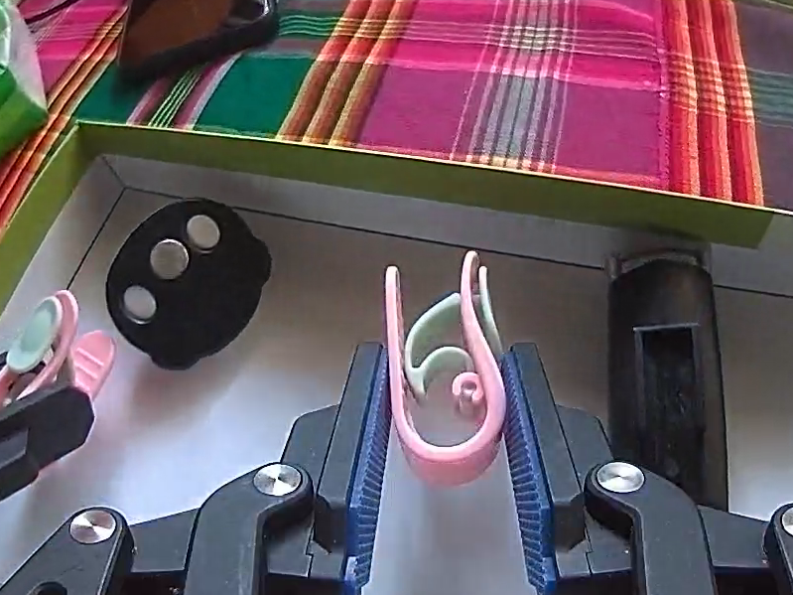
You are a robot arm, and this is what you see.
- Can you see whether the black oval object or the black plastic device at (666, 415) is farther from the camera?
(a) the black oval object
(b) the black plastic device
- a
